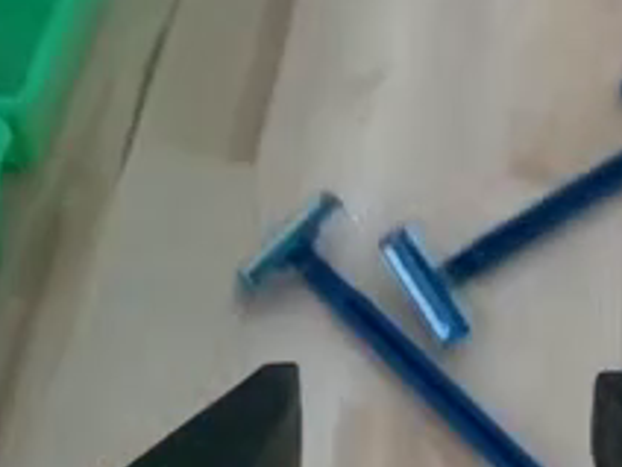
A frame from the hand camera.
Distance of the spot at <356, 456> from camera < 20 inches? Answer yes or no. Yes
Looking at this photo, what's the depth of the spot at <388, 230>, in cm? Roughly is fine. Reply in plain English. Looking through the camera, the spot at <388, 230> is about 32 centimeters away.
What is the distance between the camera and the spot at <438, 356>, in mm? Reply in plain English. Looking through the camera, the spot at <438, 356> is about 301 millimeters away.
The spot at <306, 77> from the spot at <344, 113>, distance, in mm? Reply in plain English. In the real scene, the spot at <306, 77> and the spot at <344, 113> are separated by 21 millimeters, point to point.
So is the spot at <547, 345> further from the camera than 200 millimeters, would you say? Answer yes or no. Yes
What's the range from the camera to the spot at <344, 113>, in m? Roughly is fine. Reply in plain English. The camera is separated from the spot at <344, 113> by 0.35 meters.
